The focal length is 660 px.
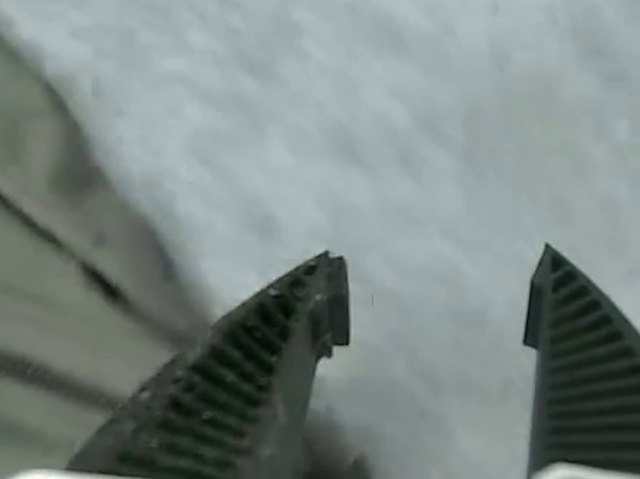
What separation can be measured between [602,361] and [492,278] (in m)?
0.120

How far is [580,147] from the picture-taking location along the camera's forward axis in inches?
8.35

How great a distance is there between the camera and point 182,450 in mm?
89

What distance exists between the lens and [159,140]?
0.618 ft

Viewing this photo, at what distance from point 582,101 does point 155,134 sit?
133 mm

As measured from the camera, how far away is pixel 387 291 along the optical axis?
0.696ft

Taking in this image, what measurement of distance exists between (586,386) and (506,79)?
131mm

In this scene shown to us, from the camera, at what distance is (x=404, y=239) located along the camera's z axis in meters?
0.208

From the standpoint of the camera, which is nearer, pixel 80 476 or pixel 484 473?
pixel 80 476

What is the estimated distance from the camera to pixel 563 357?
0.101 metres

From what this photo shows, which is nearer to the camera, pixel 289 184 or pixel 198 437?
pixel 198 437

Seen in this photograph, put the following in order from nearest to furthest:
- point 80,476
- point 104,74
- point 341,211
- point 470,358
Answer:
point 80,476 < point 104,74 < point 341,211 < point 470,358

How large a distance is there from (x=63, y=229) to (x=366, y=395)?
4.23 inches

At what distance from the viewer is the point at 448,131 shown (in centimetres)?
20.2

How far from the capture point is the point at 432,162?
8.02 inches

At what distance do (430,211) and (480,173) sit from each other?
20mm

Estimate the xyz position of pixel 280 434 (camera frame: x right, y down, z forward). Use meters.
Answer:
(-0.006, 0.030, 0.106)

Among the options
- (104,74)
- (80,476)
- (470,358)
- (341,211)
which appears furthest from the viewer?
(470,358)

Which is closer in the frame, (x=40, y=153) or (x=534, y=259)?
(x=40, y=153)

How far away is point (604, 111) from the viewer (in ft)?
0.690

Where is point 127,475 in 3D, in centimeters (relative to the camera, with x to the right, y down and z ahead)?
(-2.3, 2.9, 8.5)

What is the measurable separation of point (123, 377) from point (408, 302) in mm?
90

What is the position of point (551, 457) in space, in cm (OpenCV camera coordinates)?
(2.9, 2.7, 8.3)
